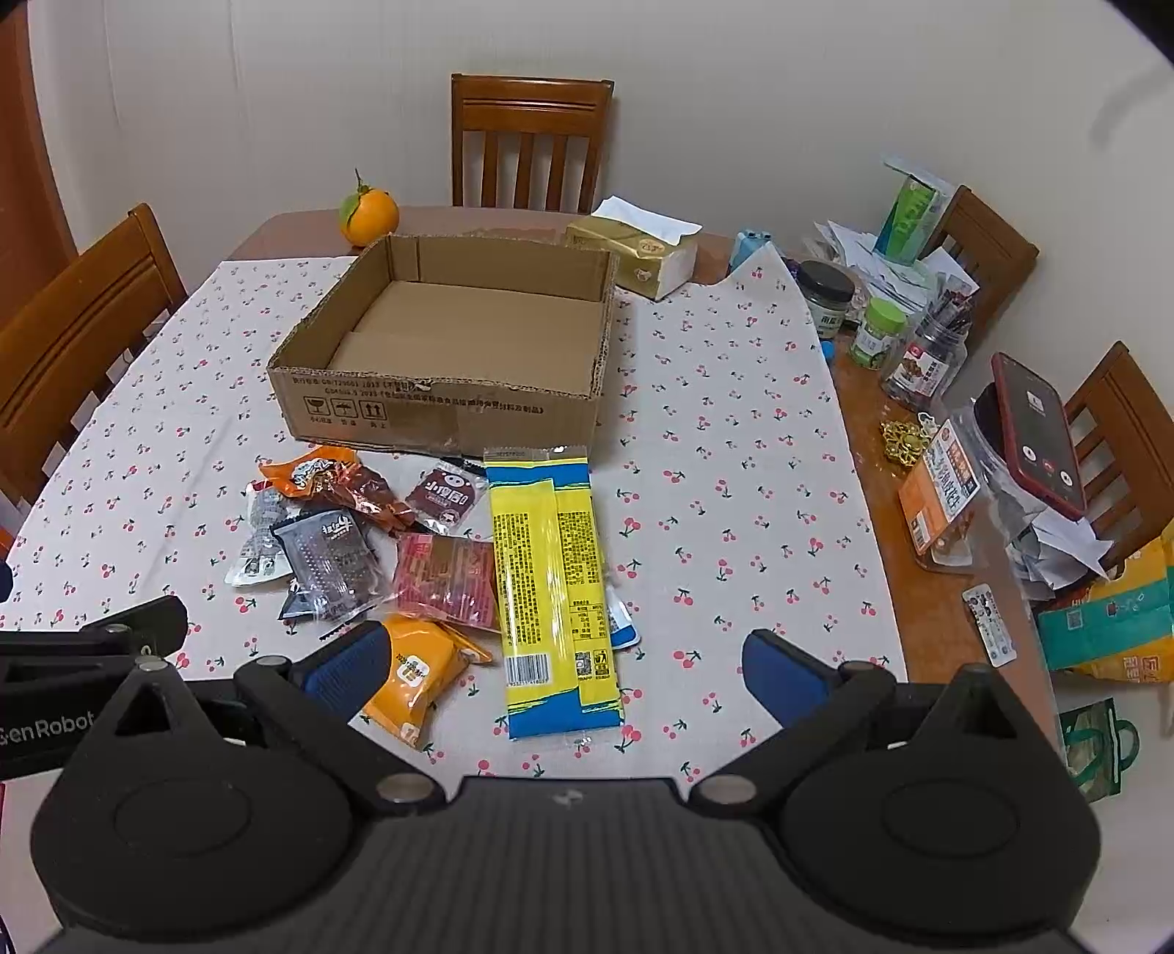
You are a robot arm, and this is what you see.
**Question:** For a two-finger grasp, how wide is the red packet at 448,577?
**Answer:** approximately 0.060 m

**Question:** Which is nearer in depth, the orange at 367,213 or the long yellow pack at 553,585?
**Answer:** the long yellow pack

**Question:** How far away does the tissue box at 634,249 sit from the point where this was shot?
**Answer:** approximately 0.557 m

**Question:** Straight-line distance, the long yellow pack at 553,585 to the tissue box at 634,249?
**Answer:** approximately 0.413 m

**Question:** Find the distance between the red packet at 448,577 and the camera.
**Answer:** approximately 0.317 m

